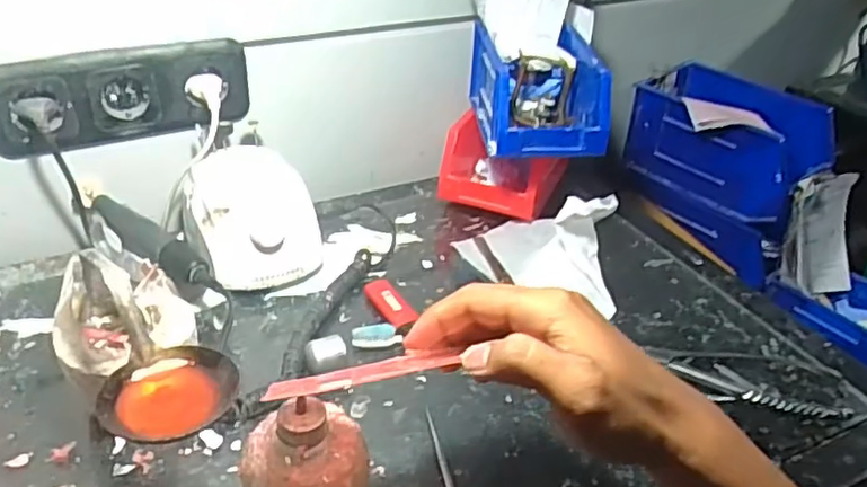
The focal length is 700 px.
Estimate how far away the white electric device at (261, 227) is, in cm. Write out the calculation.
Edge pixels: (253, 145), (253, 291)
Real span ≈ 13.2 cm
Span in pixels = 291 − 145 = 146 px
Distance = focal length × real span / span in pixels = 700 × 13.2 / 146 = 63.3 cm
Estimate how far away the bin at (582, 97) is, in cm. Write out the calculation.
Edge pixels: (469, 89), (611, 89)
Real span ≈ 13.8 cm
Span in pixels = 611 − 469 = 142 px
Distance = focal length × real span / span in pixels = 700 × 13.8 / 142 = 68.0 cm
